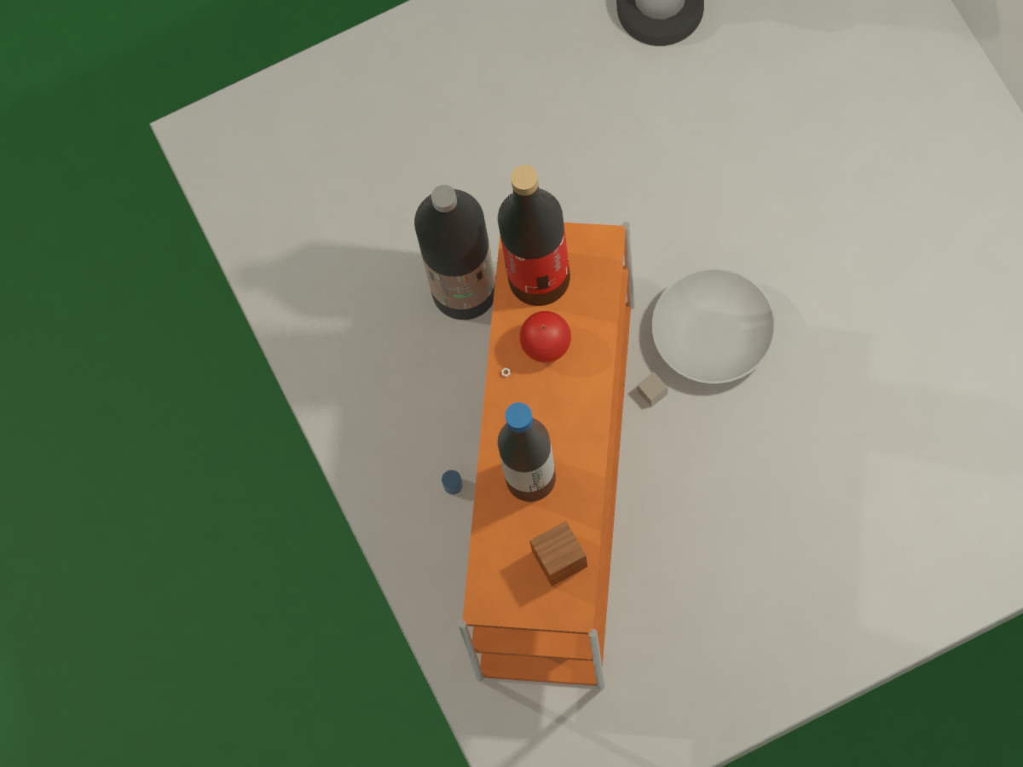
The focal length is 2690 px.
- How long would a straight line from the bowl at (713, 325) to the cylinder at (452, 481) be, in cm? Reply in plain English.
- From the bowl at (713, 325) to the cylinder at (452, 481) it is 40 cm.
- What depth does the camera see the cylinder at (452, 481) at, in cm? Reply in plain English.
- Looking through the camera, the cylinder at (452, 481) is about 346 cm away.
- Measured from the camera, is the bowl at (713, 325) farther than the bottle at (526, 454)?
- yes
- Which is at a greater distance from the camera, the spot at (507, 201) or the spot at (899, 763)? Reply in plain English.
- Depth comparison of the spot at (507, 201) and the spot at (899, 763): the farther is the spot at (899, 763).
